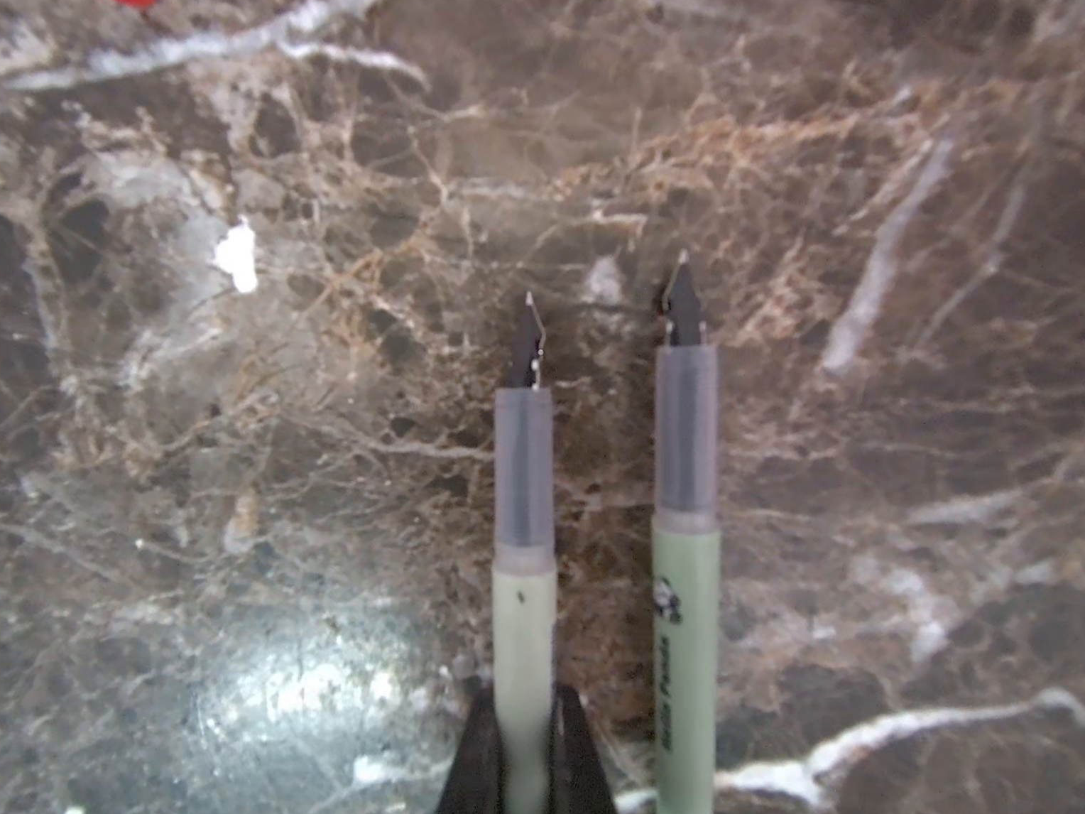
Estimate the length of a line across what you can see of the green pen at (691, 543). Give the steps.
Real size ≈ 1.2 cm
Edges: (652, 543), (720, 543)
Size in the image = 720 - 652 = 68 px
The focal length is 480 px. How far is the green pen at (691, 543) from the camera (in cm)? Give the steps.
Distance = focal length * real size / size in the image = 480 * 1.2 / 68 = 8.5 cm
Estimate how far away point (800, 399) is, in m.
0.09
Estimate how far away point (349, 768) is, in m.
0.10
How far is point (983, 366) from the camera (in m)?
0.09
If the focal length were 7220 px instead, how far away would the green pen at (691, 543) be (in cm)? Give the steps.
Distance = focal length * real size / size in the image = 7220 * 1.2 / 68 = 127.4 cm
